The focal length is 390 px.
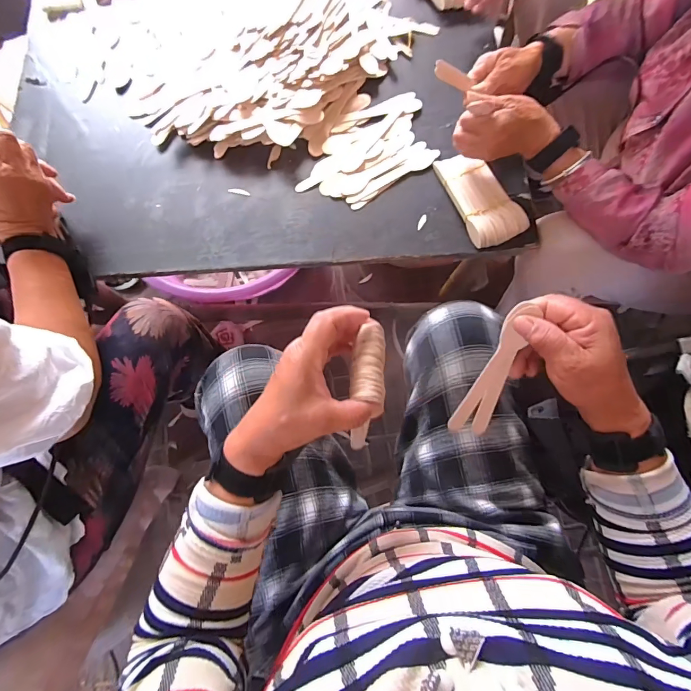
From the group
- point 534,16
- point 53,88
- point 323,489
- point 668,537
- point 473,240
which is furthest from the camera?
point 534,16

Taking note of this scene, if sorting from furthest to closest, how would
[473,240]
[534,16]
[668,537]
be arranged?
1. [534,16]
2. [473,240]
3. [668,537]

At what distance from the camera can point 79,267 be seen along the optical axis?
0.514 metres

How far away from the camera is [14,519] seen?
0.425m

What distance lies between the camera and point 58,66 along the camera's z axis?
0.681 meters

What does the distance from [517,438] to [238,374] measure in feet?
1.134

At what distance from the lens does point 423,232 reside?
0.581 meters

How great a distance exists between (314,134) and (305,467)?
0.494 meters

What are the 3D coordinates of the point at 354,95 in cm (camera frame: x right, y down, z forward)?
(1.4, -40.3, 63.1)

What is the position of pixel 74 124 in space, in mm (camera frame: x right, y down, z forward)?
(-440, -358, 639)

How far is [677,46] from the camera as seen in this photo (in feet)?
1.755

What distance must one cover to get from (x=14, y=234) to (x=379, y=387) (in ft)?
1.528

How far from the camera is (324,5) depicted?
0.637 m

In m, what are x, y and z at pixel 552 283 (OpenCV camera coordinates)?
(0.322, -0.096, 0.604)

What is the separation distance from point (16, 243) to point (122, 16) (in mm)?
505

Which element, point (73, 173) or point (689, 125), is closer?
point (689, 125)

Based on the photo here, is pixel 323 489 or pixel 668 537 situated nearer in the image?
pixel 668 537

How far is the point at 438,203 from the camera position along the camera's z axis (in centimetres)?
58.8

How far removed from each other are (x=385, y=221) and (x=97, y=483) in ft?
1.726

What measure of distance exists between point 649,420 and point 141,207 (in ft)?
2.244

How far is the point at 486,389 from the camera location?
381 mm

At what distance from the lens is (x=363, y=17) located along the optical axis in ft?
2.158

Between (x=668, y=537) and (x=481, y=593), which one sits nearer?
(x=481, y=593)
